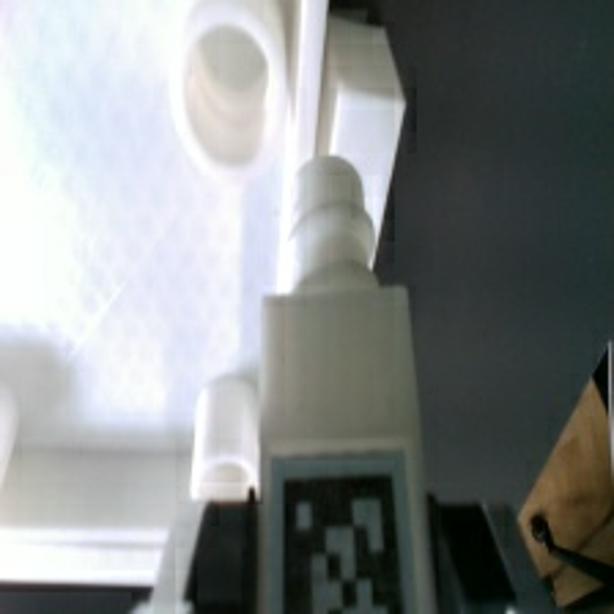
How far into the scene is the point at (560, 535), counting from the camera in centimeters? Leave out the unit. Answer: 186.5
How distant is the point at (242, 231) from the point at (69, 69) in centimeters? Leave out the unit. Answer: 6.7
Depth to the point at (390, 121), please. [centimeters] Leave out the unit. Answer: 13.3
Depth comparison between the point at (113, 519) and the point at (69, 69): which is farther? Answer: point at (113, 519)
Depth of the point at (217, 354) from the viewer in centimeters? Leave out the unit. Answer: 20.3
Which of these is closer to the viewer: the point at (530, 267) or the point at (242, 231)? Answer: point at (242, 231)
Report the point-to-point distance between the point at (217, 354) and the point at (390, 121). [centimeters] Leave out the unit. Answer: 10.7
